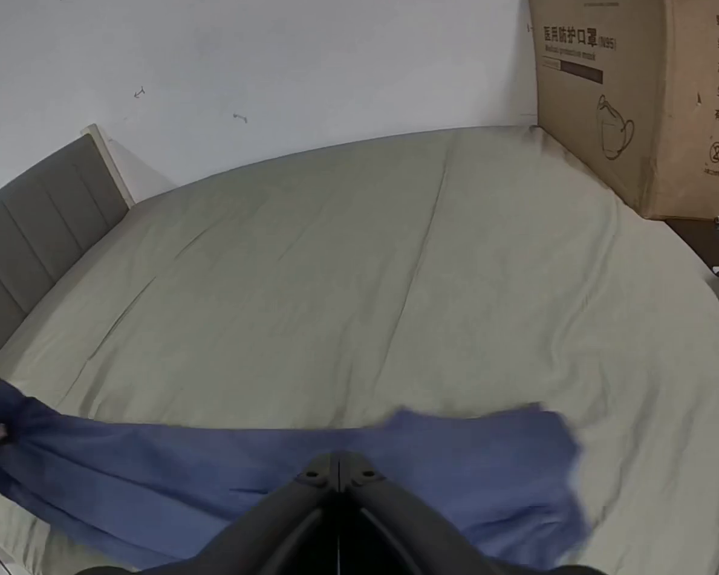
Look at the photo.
As seen in the photo, which lies farther from the camera: the surface at (500, 320) or the surface at (57, 359)? The surface at (57, 359)
Estimate how far from the lens the surface at (198, 349) is. 41.2 cm
For my depth test, please say which of the surface at (328, 187) and the surface at (137, 523) is the farther object. The surface at (328, 187)
Which is nearer in depth, the surface at (351, 293) or the surface at (121, 490)? The surface at (121, 490)
What's the as-the-crow-flies distance from the surface at (57, 359) to the surface at (198, 349)? 36.1 cm
